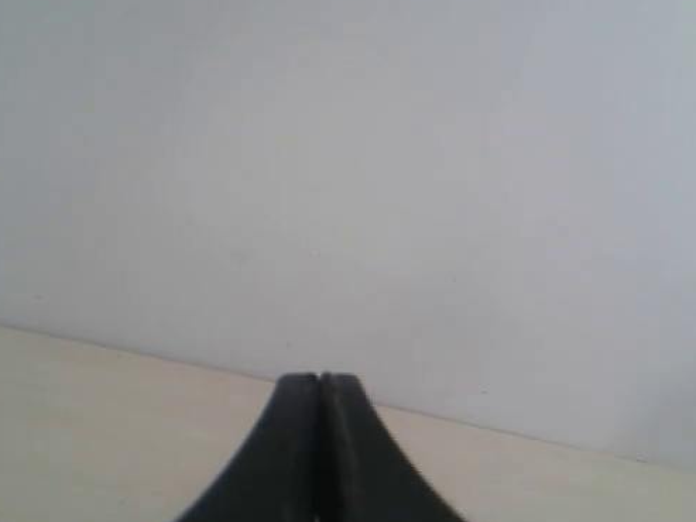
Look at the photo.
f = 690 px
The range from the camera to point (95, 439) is 53.6 cm.
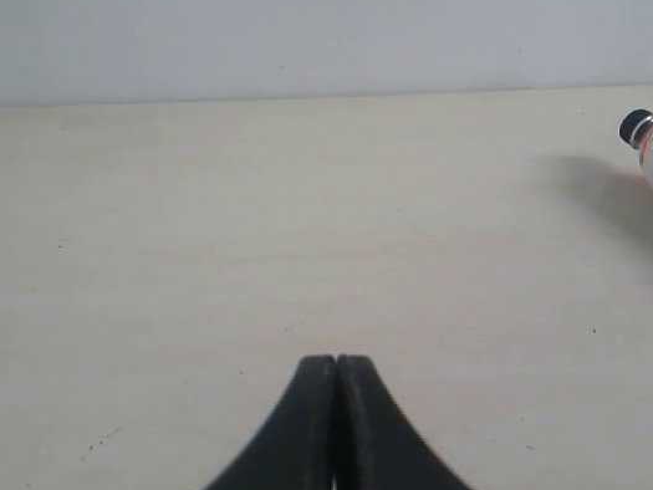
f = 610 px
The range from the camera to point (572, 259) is 42.5 cm.
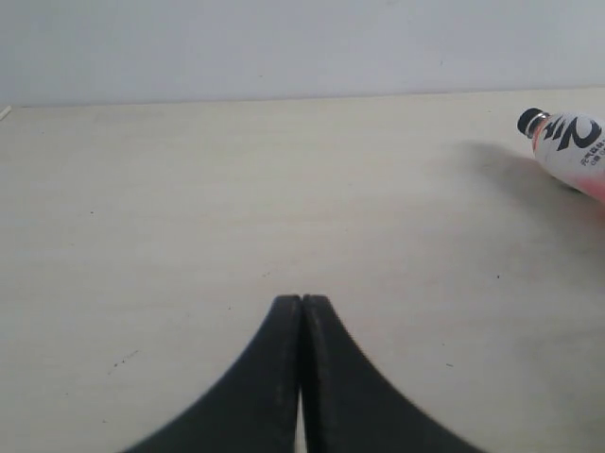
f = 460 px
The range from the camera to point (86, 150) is 55.0 cm.
